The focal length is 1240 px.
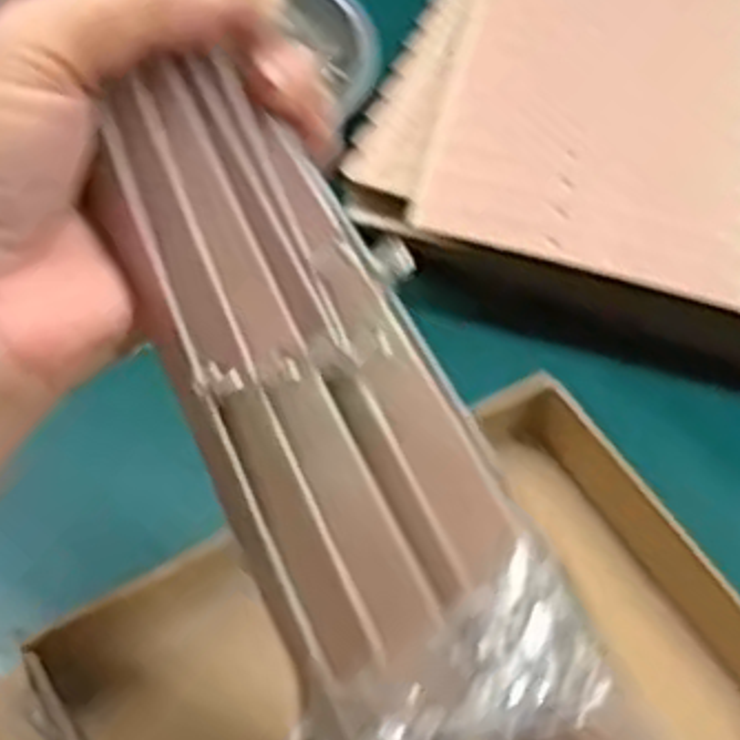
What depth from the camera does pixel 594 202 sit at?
1.700 ft

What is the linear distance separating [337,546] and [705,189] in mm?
309

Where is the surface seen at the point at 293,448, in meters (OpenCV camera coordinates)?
(-0.018, 0.018, 0.284)

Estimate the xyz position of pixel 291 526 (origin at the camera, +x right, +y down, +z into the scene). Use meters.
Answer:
(-0.019, 0.037, 0.292)

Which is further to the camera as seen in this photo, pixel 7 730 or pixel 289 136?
pixel 7 730

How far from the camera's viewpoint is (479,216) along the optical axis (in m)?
0.508

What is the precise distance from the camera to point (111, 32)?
260 mm

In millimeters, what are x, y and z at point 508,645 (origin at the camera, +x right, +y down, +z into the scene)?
(31, 62, 288)

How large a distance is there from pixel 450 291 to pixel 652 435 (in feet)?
0.338

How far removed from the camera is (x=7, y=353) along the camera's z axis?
0.265 metres

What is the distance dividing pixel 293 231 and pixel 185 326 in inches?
1.29

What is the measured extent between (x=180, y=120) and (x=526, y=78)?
12.37 inches

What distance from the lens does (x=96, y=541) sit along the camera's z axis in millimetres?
449

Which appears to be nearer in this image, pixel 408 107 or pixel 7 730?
pixel 7 730

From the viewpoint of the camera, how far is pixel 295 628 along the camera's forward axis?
0.299 meters

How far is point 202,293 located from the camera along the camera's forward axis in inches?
10.86

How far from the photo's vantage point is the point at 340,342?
0.920 ft

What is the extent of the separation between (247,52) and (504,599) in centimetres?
13.9

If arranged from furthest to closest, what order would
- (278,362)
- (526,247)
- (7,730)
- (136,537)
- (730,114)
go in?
(730,114) > (526,247) > (136,537) > (7,730) > (278,362)

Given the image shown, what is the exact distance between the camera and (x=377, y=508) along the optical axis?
285 mm

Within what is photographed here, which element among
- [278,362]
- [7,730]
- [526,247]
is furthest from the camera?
[526,247]

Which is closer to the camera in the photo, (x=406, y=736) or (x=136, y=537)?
(x=406, y=736)

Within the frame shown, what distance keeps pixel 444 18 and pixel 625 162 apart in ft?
0.391
